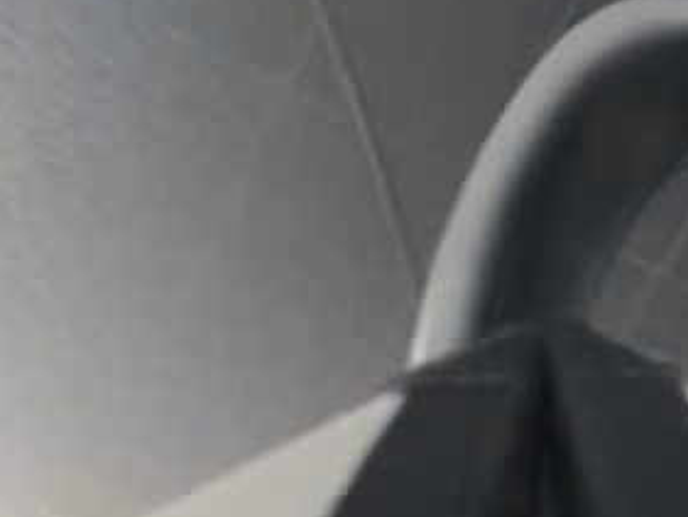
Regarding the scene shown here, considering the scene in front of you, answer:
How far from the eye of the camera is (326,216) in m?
0.355

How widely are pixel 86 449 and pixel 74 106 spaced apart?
0.273 feet

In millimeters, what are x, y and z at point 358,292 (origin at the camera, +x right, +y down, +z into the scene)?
(3, 8, 361)

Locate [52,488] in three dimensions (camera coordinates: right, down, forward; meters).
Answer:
(-0.069, 0.055, 0.383)

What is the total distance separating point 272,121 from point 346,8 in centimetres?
3.0

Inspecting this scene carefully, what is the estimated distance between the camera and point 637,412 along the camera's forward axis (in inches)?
3.63

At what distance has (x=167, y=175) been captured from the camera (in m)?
0.355

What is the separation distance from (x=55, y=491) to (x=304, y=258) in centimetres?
8.5

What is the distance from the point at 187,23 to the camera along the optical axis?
343 mm

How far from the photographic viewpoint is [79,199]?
35.8 cm

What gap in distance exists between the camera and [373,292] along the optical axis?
361 mm

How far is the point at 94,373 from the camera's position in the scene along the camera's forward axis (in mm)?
373

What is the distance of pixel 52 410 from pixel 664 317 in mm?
145

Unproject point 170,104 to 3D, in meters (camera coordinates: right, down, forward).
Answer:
(-0.037, -0.034, 0.349)

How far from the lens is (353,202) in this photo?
0.354 meters

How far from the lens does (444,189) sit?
0.353m

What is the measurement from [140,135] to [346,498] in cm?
27.9
